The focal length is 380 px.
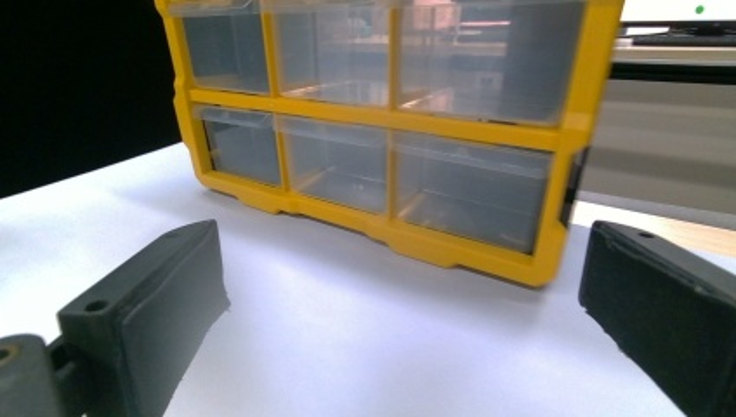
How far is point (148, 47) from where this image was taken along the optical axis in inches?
52.60

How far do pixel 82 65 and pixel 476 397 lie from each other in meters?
1.448

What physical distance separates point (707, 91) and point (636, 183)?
0.950 feet

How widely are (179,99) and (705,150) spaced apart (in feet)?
4.208

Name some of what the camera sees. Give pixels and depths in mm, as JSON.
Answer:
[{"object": "organizer", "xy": [382, 131], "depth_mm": 296}]

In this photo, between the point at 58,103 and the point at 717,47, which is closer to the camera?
the point at 717,47

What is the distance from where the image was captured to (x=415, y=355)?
233 mm

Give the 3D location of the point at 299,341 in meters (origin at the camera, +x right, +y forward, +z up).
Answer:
(-0.044, 0.244, -0.086)

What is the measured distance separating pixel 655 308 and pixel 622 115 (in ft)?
4.100

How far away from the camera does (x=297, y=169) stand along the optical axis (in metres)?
0.375

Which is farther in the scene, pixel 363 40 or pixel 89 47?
pixel 89 47

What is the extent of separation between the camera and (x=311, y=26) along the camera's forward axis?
0.303m

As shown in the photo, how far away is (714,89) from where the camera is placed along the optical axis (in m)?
0.958

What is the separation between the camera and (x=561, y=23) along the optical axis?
0.703 ft

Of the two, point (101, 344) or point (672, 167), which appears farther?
point (672, 167)

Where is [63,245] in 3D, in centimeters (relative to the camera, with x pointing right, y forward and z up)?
(-28.8, 35.4, -3.6)

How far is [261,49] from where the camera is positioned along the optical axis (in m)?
0.335

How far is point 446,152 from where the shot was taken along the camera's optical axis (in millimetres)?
270
